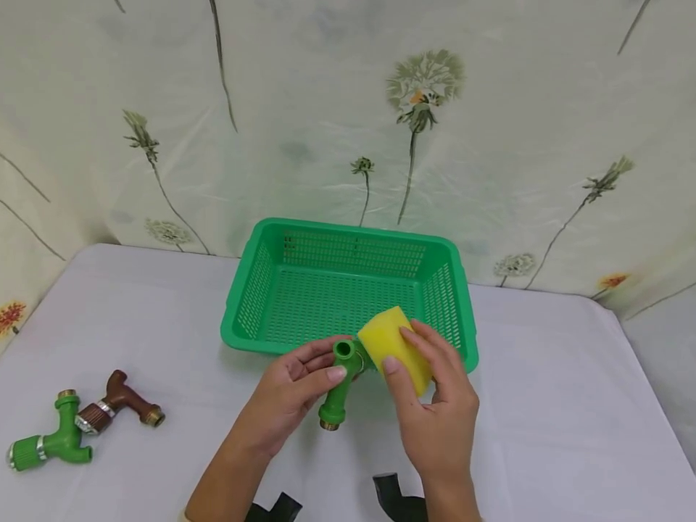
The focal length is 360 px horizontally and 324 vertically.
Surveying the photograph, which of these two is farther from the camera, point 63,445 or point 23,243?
point 23,243

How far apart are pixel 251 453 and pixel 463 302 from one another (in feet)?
1.187

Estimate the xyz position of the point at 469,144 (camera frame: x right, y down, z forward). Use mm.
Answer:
(154, -165, 471)

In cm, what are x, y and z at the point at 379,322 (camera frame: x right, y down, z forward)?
(3.2, 7.1, 37.3)

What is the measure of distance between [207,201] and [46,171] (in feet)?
0.751

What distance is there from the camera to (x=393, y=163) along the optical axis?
1.672 feet

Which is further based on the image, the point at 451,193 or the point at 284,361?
the point at 451,193

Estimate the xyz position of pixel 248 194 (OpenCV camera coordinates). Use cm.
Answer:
(-15.9, -11.8, 56.1)

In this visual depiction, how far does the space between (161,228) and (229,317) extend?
0.820 ft

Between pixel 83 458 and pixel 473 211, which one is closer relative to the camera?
pixel 83 458

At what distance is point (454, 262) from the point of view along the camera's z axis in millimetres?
593

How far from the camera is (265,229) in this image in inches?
23.20

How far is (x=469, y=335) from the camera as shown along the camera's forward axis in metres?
0.511

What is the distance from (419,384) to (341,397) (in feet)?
0.251

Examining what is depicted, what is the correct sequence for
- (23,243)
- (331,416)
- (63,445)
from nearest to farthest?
(331,416), (63,445), (23,243)

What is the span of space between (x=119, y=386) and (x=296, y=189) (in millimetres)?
406

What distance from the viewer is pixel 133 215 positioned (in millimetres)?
578

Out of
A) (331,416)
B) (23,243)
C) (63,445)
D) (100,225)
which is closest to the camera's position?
(331,416)

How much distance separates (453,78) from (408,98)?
0.171 ft

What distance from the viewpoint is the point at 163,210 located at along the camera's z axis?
56.5 centimetres

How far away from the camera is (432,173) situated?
51.6 centimetres

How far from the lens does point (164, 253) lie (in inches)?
26.03

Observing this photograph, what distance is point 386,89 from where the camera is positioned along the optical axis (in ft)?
1.390
